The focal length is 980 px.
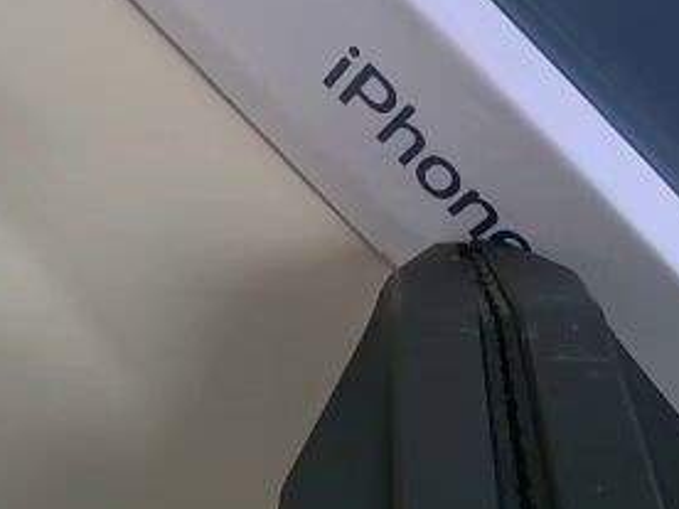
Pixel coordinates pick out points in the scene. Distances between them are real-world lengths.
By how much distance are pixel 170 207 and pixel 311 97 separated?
0.063 feet

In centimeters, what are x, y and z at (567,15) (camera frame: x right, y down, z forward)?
(2.3, -2.4, 9.5)

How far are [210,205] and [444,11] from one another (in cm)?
3.5

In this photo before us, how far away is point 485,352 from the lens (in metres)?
0.07

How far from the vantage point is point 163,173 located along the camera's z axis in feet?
0.34

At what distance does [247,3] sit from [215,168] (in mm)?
19

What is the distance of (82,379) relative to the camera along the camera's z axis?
3.54 inches

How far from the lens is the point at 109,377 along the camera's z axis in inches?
3.60

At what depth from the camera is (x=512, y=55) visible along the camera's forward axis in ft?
0.29

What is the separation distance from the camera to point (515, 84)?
8.6 cm

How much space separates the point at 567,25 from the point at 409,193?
2.3cm

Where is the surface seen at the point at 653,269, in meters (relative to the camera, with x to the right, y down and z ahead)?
(0.028, 0.001, 0.087)

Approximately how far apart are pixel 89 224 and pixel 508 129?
0.140 ft

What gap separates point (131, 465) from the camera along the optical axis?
0.09 metres

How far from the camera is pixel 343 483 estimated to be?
6.6 centimetres

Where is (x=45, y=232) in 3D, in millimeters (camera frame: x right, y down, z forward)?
(-29, -2, 95)

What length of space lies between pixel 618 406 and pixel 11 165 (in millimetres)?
63

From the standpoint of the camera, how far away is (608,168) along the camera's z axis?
3.43 inches
